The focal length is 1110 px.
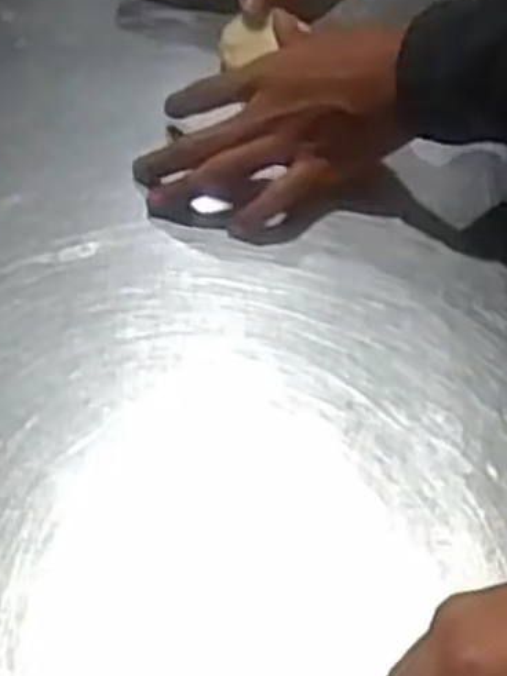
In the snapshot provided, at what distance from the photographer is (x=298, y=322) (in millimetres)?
598

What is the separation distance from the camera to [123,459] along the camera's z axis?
1.836 ft

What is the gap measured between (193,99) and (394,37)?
4.88 inches

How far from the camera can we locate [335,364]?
1.920 feet

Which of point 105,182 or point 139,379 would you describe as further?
point 105,182

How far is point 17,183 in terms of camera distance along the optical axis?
681 mm

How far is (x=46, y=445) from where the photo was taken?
1.857ft

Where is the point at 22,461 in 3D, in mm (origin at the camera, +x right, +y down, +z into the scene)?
(-118, 63, 561)

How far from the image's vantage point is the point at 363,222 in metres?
0.641

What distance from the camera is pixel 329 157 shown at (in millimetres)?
623

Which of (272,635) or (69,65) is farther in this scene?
(69,65)

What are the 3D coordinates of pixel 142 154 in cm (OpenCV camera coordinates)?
(-6.7, -11.0, 65.7)

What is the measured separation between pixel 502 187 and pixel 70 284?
26.3 centimetres

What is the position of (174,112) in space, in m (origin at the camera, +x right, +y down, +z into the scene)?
(-0.049, -0.139, 0.676)

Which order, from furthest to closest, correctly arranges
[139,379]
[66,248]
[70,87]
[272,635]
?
[70,87] > [66,248] > [139,379] > [272,635]

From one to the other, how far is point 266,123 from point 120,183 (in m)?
0.103

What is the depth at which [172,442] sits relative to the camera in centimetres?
56.5

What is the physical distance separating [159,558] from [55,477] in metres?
0.068

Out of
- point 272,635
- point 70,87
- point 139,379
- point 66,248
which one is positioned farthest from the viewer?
point 70,87

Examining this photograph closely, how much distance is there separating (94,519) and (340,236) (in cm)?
21.6

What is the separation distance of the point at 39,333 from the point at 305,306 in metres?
0.148

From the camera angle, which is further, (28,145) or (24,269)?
(28,145)

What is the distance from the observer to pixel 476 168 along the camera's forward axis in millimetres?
665
